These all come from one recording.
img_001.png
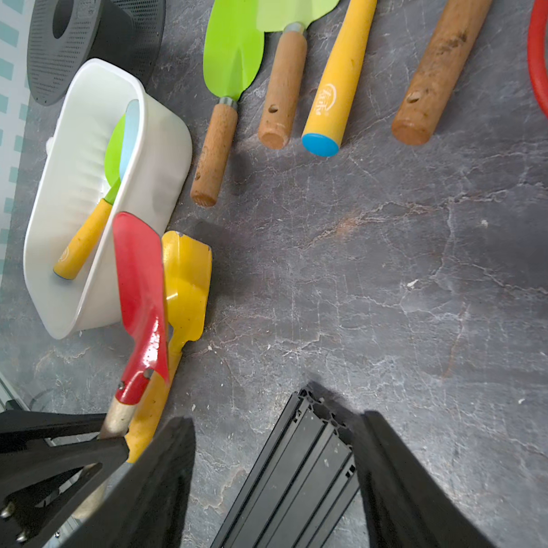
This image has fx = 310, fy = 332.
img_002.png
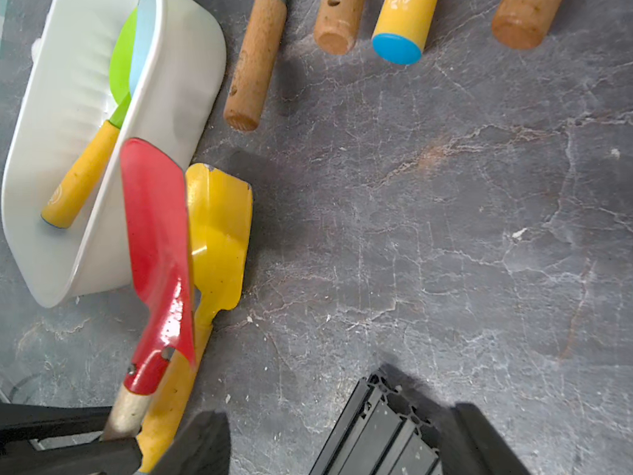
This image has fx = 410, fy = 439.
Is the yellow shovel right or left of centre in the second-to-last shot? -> Left
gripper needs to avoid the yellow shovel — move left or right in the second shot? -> Right
